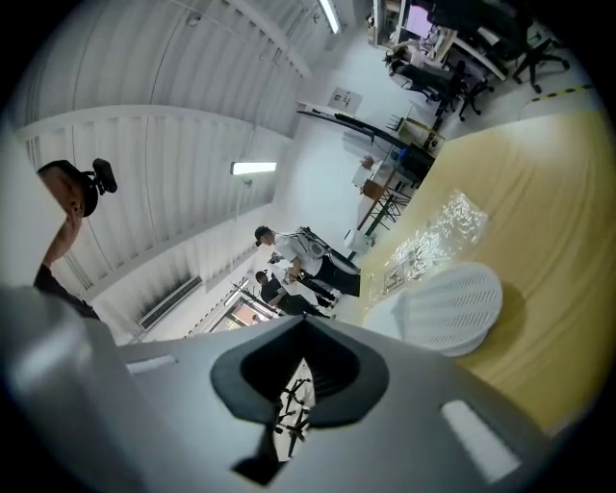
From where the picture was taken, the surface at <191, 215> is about 2.00 metres away.
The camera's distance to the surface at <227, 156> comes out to 2.06 metres.
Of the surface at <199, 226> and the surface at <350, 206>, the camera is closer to the surface at <199, 226>.
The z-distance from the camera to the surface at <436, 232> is 0.26 metres.
